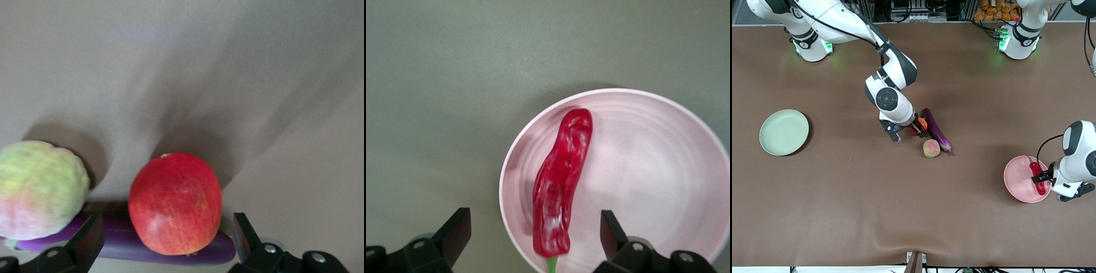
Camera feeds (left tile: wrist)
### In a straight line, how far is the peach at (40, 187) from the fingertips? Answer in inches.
approximately 3.6 in

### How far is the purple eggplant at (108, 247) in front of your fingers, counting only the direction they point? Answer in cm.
approximately 2.8 cm

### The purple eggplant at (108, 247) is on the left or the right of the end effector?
left

